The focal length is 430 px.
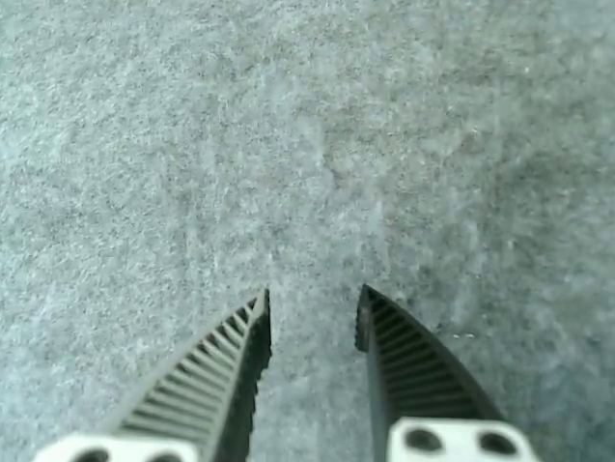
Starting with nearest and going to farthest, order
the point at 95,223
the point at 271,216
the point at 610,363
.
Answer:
the point at 610,363 < the point at 271,216 < the point at 95,223

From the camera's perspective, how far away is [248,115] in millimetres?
192

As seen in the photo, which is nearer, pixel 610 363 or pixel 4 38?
pixel 610 363

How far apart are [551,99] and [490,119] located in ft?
0.072

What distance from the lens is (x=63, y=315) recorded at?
19.0 cm

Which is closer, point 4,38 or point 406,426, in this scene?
point 406,426

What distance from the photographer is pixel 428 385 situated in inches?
3.46

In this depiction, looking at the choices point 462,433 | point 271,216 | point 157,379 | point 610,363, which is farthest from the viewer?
point 271,216

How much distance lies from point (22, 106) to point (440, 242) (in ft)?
0.733

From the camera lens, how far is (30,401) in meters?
0.183

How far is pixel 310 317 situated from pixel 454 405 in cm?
8.3

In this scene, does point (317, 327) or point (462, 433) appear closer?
point (462, 433)

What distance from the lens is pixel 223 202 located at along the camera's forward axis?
184mm

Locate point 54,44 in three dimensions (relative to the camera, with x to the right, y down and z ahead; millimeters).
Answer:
(-139, -102, 240)

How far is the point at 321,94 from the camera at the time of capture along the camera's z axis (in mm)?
185

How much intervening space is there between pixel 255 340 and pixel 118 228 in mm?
113

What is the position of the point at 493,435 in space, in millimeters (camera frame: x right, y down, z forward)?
(30, 33, 71)

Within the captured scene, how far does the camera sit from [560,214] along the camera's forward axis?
0.149 metres

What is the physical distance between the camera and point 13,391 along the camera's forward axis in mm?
186

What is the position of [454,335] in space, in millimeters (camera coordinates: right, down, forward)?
(49, 35, 147)

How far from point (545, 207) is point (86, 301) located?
0.609 feet

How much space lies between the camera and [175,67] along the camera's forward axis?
0.690 feet

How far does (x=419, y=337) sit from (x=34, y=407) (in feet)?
0.552
